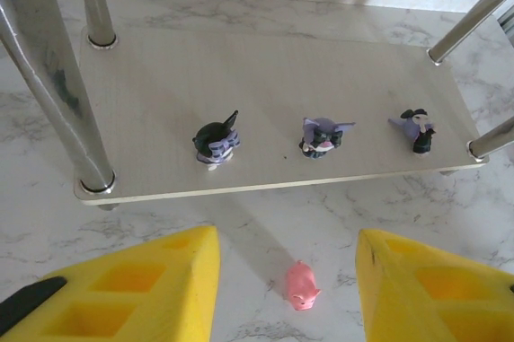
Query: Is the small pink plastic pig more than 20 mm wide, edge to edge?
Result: Yes.
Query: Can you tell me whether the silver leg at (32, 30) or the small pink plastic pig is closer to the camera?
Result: silver leg
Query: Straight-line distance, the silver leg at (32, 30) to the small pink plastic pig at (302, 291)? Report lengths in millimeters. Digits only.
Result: 326
